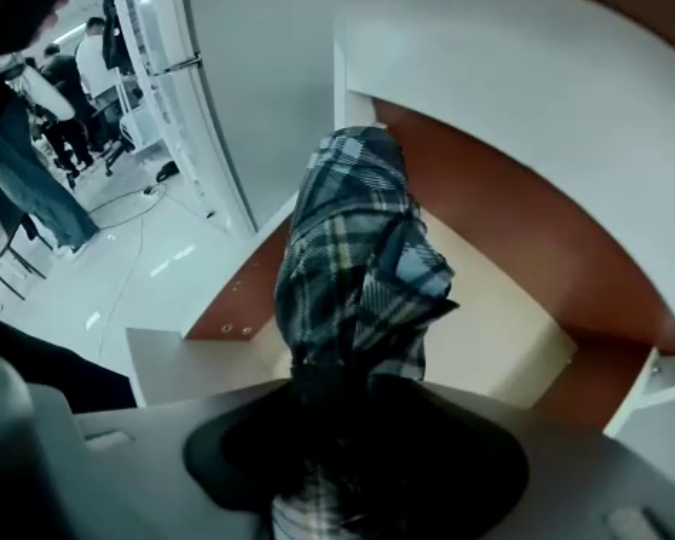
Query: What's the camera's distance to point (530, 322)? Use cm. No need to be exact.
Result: 17 centimeters.
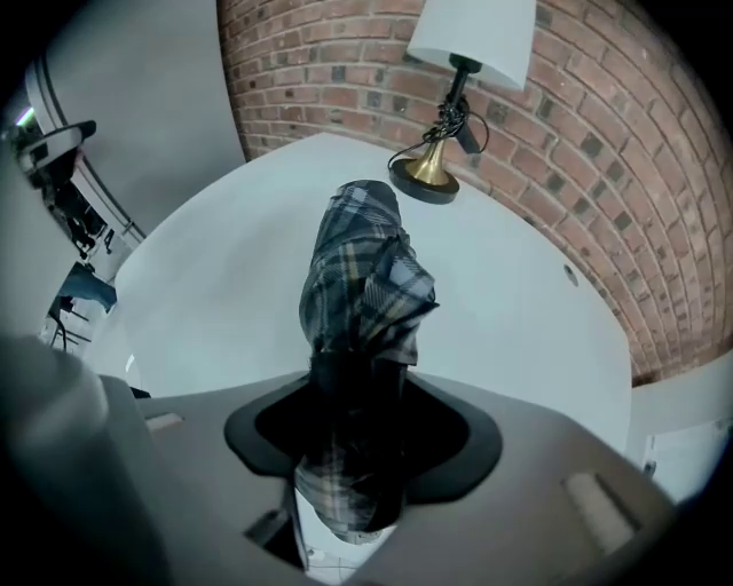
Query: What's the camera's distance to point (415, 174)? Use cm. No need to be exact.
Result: 26 centimeters.
